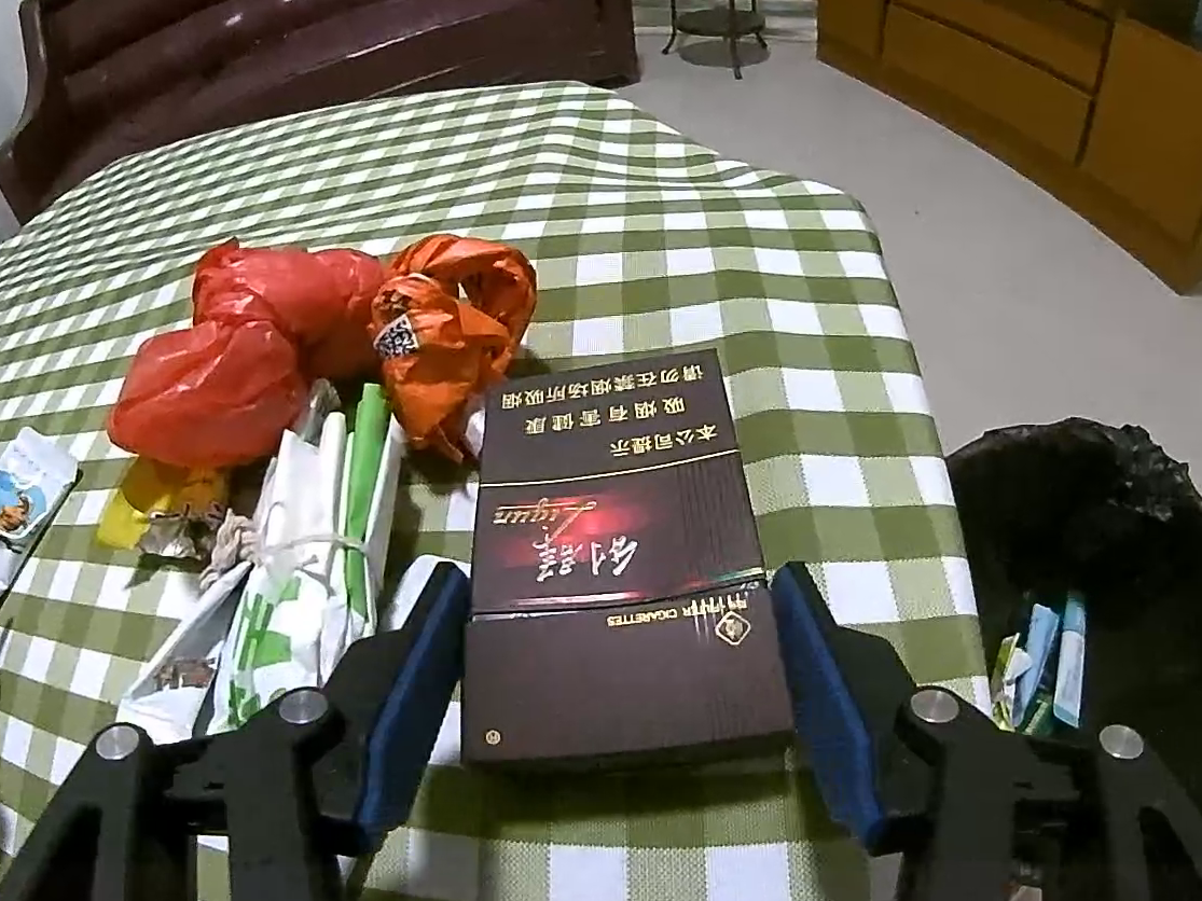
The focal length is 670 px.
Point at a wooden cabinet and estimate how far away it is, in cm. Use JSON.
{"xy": [1054, 42], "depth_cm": 100.1}
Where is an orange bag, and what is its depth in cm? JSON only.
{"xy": [451, 333], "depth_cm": 14.9}
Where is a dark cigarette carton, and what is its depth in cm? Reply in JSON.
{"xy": [612, 538], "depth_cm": 11.7}
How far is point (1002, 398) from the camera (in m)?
0.872
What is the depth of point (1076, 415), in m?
0.832
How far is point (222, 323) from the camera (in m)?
0.139
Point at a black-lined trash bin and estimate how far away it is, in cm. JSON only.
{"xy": [1108, 495], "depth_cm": 26.5}
